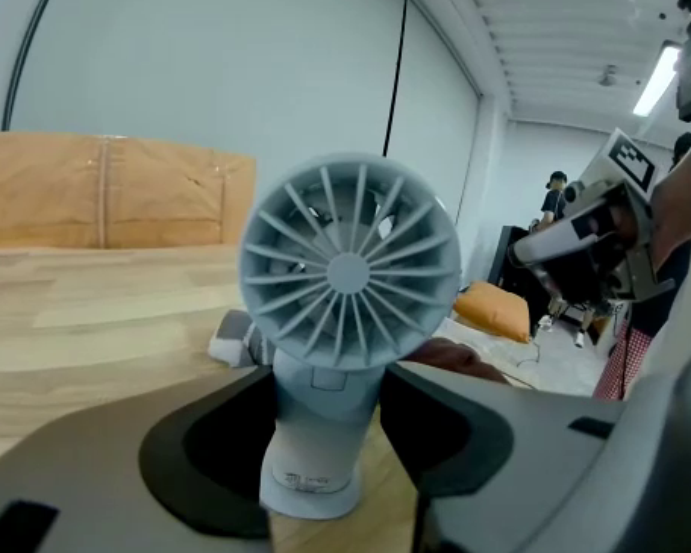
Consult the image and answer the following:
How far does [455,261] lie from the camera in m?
0.066

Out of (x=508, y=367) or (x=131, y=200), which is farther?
(x=131, y=200)

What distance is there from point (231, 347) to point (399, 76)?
1743 millimetres

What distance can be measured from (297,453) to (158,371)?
15.9cm

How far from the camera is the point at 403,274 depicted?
0.070m

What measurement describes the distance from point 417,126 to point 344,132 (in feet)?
2.519

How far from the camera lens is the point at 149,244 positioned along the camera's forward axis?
45.7 centimetres

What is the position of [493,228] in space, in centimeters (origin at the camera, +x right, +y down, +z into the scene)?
(220.7, -67.9, 308.3)

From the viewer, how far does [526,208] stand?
2791mm

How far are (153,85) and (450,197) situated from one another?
2.542m

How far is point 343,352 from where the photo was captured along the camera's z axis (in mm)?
73

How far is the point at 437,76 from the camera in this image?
1.443 metres

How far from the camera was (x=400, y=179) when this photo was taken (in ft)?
0.203

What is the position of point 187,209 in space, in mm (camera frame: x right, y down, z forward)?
(-417, -171, 504)

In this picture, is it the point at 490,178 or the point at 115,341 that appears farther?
the point at 490,178

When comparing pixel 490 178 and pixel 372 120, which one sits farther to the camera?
pixel 490 178

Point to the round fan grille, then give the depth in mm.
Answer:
(347, 267), 68 mm

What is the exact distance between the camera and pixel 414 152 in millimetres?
1538
